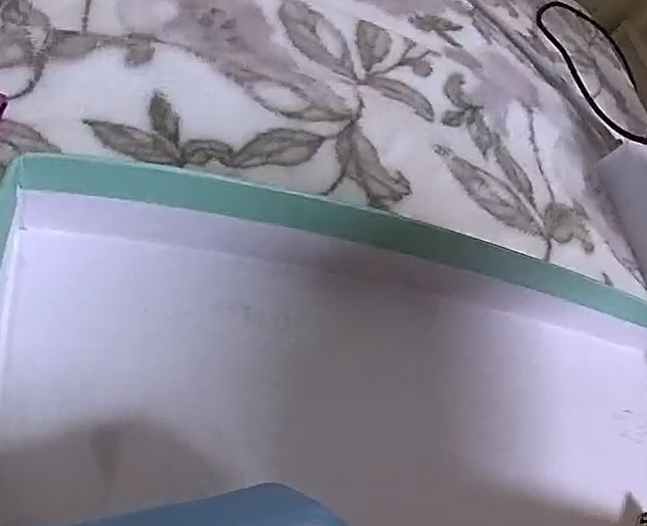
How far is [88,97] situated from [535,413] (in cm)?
18.5

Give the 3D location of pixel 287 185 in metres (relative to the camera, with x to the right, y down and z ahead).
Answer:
(-0.011, -0.026, 0.208)

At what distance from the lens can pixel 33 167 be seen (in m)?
0.135

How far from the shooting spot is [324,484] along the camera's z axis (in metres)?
0.158

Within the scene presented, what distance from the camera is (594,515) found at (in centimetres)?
20.4

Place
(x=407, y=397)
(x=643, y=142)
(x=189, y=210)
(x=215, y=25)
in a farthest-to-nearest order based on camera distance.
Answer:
(x=643, y=142) > (x=215, y=25) > (x=407, y=397) > (x=189, y=210)

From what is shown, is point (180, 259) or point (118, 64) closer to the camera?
point (180, 259)

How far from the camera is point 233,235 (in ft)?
0.568

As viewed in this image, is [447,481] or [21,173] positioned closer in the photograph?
[21,173]

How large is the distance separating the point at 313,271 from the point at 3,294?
0.091 meters

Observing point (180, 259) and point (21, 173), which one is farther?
point (180, 259)

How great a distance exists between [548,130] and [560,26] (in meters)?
0.170

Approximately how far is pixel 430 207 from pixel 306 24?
97 millimetres

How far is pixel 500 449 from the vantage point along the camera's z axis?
0.194 metres

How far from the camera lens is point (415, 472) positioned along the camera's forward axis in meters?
0.174

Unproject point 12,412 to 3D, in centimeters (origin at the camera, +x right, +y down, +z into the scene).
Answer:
(-7.3, 3.4, 12.9)

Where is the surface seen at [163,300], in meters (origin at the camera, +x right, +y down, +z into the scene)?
(-0.043, 0.010, 0.162)

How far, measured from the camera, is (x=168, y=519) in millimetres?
104

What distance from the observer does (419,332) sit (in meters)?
0.199

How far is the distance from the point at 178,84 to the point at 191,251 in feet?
0.217

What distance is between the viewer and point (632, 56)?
51.5 cm

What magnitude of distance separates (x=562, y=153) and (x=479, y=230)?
10.4cm

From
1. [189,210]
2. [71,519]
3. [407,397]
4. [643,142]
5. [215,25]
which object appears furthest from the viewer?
[643,142]
